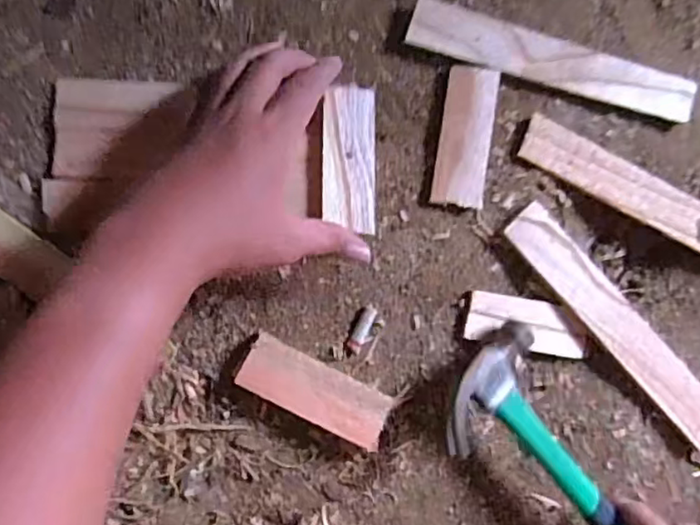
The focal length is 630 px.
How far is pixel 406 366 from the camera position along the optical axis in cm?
44.3

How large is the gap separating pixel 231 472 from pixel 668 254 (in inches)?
14.08

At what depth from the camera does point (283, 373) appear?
1.367ft

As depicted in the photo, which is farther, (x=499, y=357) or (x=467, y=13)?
(x=467, y=13)

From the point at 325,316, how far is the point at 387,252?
63 millimetres

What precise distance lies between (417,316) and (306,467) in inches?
5.03

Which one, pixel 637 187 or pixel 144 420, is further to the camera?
pixel 637 187

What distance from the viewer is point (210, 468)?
1.366 feet

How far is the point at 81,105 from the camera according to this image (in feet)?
1.370

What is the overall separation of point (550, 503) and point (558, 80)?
0.302 meters

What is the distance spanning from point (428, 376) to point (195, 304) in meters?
0.169

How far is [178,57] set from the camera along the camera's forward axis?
436 mm

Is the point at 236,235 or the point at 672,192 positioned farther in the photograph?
the point at 672,192

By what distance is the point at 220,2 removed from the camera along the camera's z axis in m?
0.445

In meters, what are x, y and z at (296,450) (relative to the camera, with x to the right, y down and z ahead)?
(-0.036, 0.127, 0.426)

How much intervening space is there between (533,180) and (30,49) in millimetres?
361

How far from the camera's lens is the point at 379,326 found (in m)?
0.443

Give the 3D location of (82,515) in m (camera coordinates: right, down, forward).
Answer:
(-0.111, 0.105, 0.257)

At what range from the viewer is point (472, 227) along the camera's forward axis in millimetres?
458

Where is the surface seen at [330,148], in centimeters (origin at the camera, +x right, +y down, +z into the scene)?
(-1.4, -7.8, 43.0)

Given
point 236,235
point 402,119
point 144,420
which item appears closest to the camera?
point 236,235

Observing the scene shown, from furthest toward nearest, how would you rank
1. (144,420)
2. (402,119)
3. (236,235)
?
(402,119) > (144,420) > (236,235)

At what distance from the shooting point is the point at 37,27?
41.5 cm
